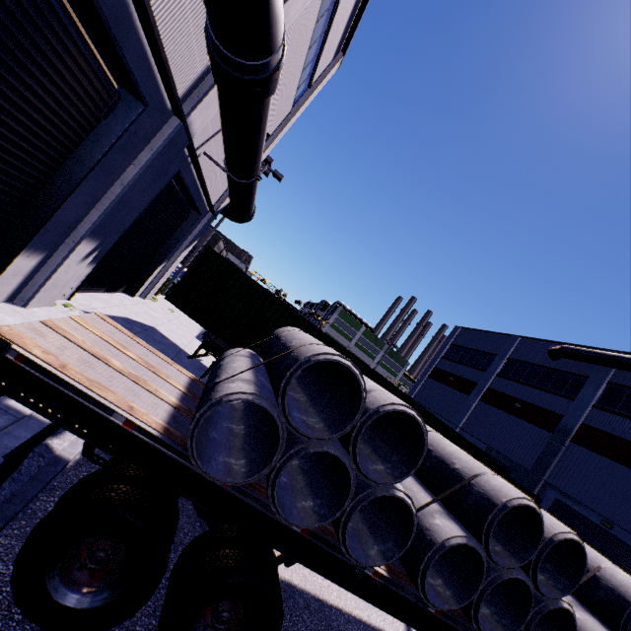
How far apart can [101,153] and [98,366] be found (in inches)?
167

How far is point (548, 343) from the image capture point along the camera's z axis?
26.1m

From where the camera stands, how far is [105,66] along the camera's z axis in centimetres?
481

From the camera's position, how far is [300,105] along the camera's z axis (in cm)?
1489

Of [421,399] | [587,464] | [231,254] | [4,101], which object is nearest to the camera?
[4,101]

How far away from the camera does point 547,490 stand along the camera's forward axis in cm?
1966

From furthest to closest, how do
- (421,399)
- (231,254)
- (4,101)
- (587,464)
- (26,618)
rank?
(231,254) > (421,399) > (587,464) > (4,101) > (26,618)

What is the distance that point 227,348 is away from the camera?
9711mm

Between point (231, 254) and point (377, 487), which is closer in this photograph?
point (377, 487)

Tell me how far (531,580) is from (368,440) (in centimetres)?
250

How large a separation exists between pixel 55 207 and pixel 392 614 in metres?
7.84

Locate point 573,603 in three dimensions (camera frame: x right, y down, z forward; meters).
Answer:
(3.67, 4.11, 4.50)

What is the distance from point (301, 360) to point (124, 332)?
9.59 feet

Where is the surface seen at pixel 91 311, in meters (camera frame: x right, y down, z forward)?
(-6.00, -0.12, 8.45)

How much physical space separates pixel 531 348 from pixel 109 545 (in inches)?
1252

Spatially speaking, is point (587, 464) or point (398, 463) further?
point (587, 464)

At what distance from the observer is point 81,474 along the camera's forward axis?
4000 mm

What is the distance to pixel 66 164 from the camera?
5.29 metres

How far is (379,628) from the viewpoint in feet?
17.1

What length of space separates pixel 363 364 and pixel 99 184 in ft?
25.9

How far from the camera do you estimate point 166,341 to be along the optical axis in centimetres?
1053

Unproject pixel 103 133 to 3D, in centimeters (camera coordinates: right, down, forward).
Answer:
(-362, -310, 538)

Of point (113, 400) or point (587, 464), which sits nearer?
point (113, 400)
